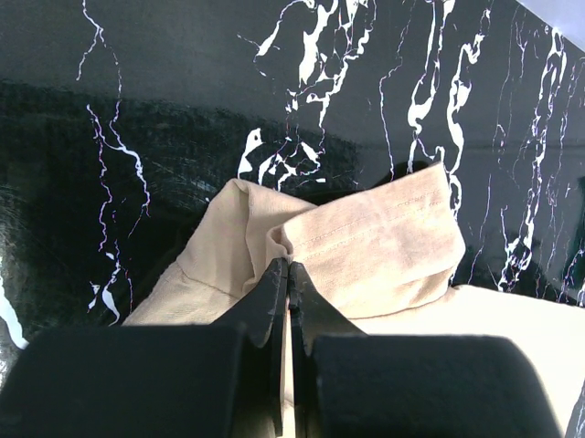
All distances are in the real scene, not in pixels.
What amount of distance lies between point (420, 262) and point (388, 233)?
31 mm

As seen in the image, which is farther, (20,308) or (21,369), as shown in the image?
(20,308)

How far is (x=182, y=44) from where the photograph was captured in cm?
14.1

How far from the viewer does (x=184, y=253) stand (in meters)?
0.153

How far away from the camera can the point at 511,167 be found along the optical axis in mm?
301

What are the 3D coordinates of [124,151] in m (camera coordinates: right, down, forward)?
(-0.065, -0.027, 0.137)

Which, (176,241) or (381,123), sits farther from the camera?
(381,123)

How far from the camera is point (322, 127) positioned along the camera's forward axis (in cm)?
18.6

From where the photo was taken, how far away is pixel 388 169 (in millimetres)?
219

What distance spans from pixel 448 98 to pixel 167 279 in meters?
0.211

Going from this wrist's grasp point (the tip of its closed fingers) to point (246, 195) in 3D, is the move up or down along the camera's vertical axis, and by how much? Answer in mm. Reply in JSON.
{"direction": "up", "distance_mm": 32}

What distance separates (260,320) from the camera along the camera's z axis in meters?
0.082

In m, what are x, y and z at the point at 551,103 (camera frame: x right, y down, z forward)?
(0.235, -0.108, 0.321)

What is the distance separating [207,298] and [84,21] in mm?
116

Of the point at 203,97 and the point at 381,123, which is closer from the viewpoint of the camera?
the point at 203,97

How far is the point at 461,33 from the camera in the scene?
235 mm

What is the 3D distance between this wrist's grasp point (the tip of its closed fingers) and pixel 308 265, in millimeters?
34

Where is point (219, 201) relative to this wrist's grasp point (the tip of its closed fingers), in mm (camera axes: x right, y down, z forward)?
(-31, -29, 11)

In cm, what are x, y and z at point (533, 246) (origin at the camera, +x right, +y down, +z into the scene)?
(23.9, 2.5, 35.2)

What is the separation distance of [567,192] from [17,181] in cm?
46.1

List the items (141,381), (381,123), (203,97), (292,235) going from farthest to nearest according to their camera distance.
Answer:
(381,123) > (292,235) > (203,97) > (141,381)

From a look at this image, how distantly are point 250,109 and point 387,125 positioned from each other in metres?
0.090

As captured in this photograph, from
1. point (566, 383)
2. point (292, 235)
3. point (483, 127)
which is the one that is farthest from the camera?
point (566, 383)

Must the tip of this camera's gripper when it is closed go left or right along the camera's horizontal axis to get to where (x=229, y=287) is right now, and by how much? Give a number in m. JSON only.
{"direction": "left", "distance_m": 0.028}

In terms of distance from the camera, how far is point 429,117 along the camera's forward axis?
0.231 meters

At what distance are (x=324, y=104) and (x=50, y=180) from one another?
127 mm

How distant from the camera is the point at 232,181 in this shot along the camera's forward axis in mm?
162
